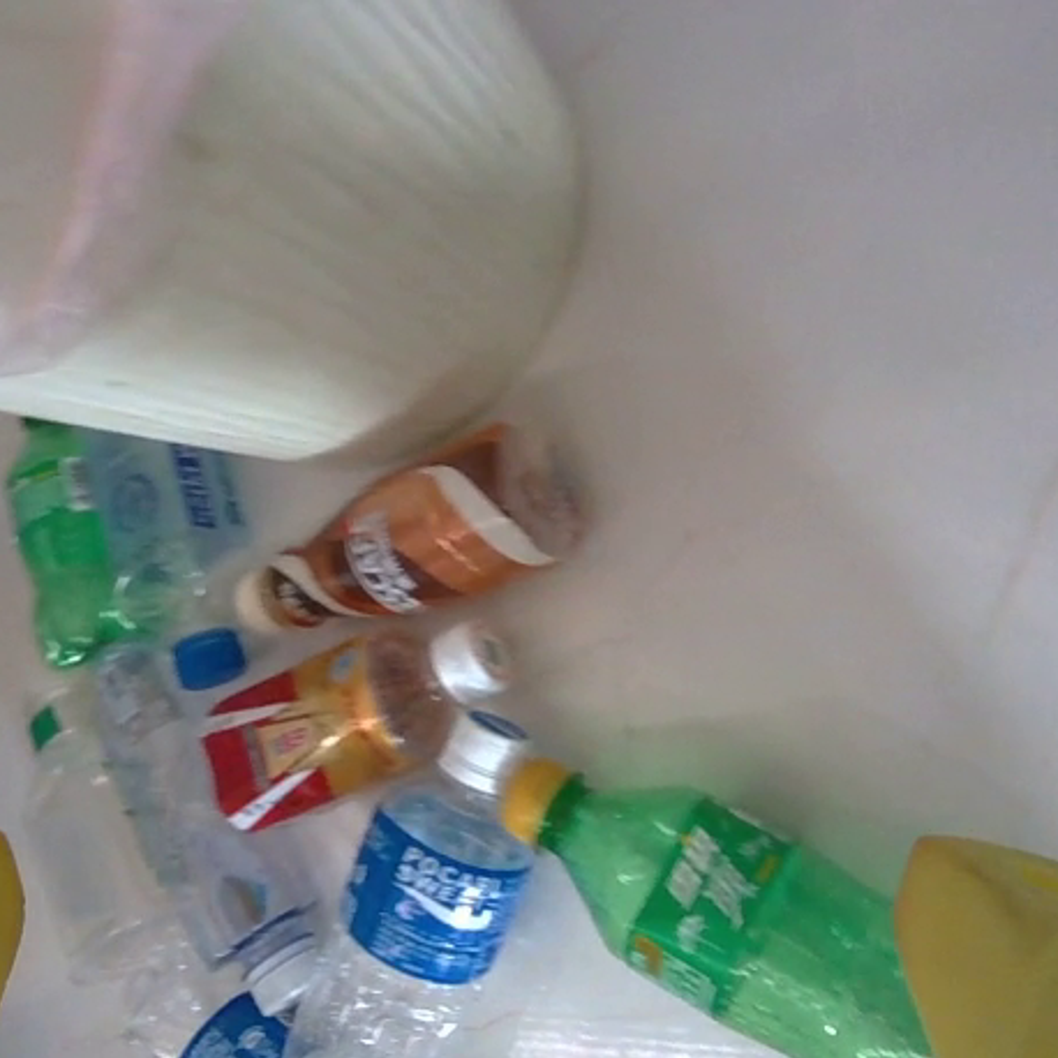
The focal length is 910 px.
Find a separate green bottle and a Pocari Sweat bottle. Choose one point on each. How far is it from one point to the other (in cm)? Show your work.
Separate green bottle: at (735, 918), depth ≈ 26.2 cm
Pocari Sweat bottle: at (437, 878), depth ≈ 31.2 cm
Gap across the image ≈ 8.7 cm
Depth gap = 31.2 − 26.2 = 5.0 cm
Distance = √(gap across the image² + depth gap²) = √(8.7² + 5.0²) = 10.0 cm
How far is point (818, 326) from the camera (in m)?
0.323
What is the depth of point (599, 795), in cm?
31.1
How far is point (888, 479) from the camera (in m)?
0.306
